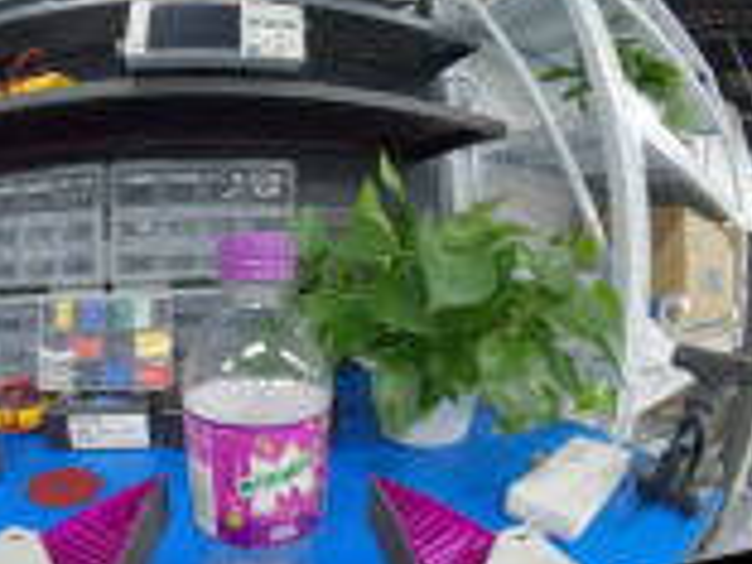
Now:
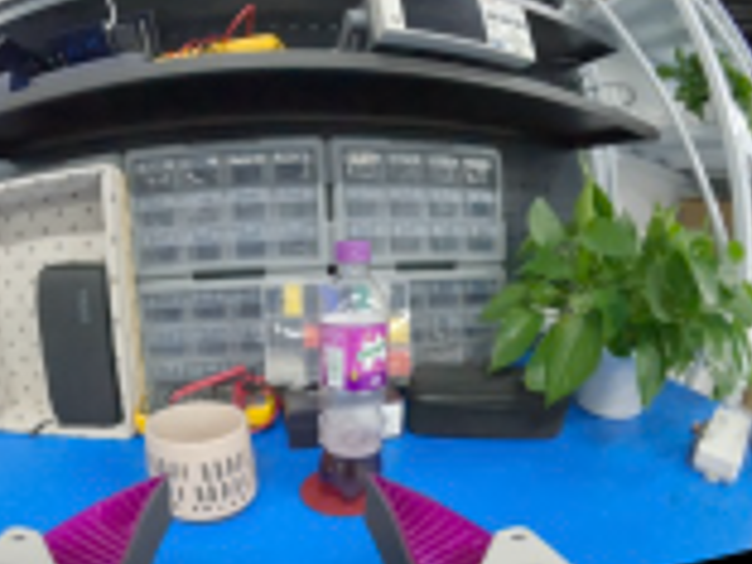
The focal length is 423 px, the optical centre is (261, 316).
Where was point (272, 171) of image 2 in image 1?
[58, 196]
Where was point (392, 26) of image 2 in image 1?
[134, 50]
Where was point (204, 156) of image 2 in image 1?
[6, 185]
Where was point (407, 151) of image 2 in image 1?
[185, 170]
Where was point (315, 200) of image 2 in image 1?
[92, 221]
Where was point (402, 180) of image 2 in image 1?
[179, 199]
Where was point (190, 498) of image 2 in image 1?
out of view
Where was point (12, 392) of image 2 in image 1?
out of view
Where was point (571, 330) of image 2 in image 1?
hidden
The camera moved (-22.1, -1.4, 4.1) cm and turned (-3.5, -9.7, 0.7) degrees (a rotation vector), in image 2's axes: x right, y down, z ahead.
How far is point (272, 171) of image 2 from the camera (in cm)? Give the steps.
Match in image 1: (58, 196)
Lens distortion: too large to triangulate
Depth by eye ~ 54.8 cm
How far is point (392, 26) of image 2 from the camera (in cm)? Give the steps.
Match in image 1: (134, 50)
Lens distortion: too large to triangulate
Depth by eye ~ 35.0 cm
